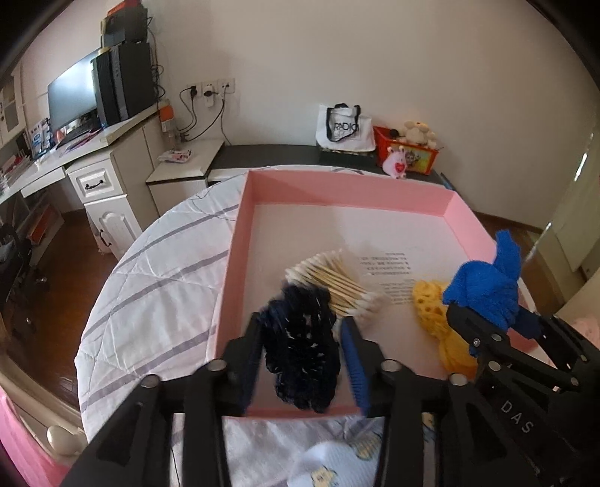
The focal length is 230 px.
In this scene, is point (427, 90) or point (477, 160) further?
point (477, 160)

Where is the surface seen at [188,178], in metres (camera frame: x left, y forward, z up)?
(0.498, 0.893, 0.370)

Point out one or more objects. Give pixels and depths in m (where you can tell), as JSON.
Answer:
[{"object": "pink box", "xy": [349, 187], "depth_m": 0.305}, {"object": "striped quilt", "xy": [150, 300], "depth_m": 0.215}, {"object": "dark navy scrunchie", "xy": [300, 356], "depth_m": 0.110}, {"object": "yellow net sponge", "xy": [435, 304]}, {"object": "white patterned cloth", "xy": [330, 465]}, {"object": "low bench", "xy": [281, 156], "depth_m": 1.107}]

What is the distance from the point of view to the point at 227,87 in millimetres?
886

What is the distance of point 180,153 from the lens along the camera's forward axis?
0.971 m

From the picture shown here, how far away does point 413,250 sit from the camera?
287mm

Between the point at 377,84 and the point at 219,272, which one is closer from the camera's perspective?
the point at 219,272

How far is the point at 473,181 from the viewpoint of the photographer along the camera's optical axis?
1.376 m

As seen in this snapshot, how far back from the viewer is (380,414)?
6.5 centimetres

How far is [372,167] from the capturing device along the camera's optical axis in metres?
1.063

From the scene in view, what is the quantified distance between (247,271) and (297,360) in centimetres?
15.5

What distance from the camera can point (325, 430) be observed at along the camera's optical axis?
155mm

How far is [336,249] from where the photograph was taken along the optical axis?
10.79 inches

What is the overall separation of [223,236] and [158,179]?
2.956ft

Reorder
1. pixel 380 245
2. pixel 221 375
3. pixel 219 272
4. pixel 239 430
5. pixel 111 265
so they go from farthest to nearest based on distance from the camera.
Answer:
pixel 111 265 → pixel 380 245 → pixel 219 272 → pixel 239 430 → pixel 221 375

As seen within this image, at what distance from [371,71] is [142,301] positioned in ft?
4.293

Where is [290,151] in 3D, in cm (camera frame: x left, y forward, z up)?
(6.5, 114.3, 59.1)

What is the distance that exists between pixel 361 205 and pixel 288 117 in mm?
1012
